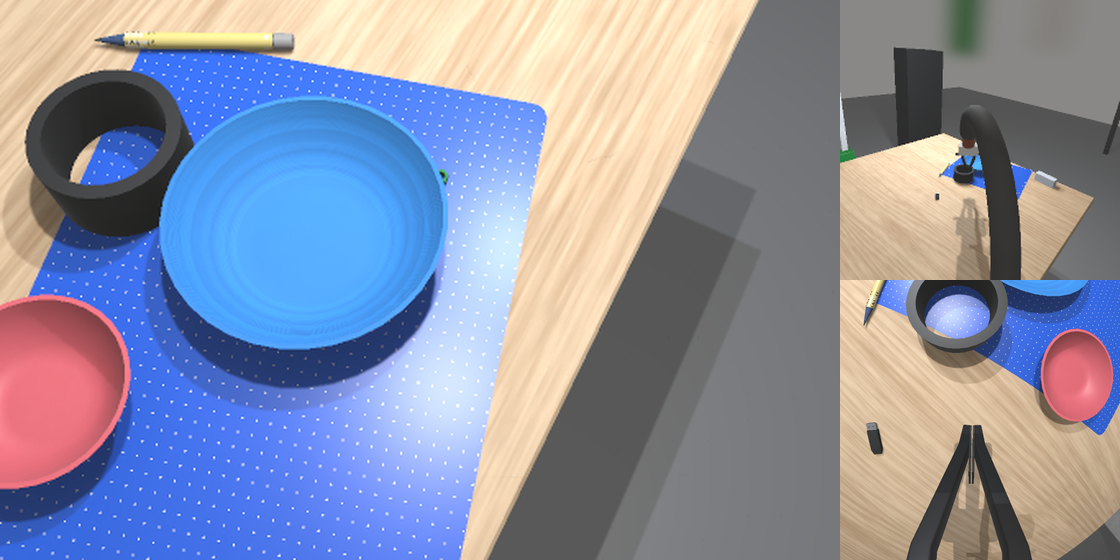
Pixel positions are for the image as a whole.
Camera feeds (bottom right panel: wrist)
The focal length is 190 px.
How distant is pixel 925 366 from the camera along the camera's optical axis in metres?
0.205

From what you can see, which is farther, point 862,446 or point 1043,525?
point 1043,525

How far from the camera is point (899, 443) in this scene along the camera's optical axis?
226 millimetres

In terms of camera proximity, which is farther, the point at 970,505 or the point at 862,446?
the point at 970,505

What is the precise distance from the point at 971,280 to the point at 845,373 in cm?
19.0

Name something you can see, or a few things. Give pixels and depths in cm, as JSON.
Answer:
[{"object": "bowl", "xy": [1076, 375], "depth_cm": 22.3}, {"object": "plug", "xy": [874, 438], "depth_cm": 21.2}]

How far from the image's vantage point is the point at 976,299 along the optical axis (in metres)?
0.189

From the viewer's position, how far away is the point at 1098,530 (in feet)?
4.562

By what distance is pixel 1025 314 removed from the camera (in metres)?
0.199

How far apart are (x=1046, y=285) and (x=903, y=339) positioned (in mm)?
183

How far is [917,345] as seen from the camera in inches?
7.76

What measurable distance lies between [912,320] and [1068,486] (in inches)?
12.51

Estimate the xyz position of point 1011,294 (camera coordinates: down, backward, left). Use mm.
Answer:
(-151, -191, -40)

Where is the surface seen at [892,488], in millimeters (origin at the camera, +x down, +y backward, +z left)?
(101, -243, 127)

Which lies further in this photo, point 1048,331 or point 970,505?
point 970,505

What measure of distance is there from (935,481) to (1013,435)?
0.123 meters

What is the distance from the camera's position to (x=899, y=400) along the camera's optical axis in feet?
0.694

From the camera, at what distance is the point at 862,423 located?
21.3 cm
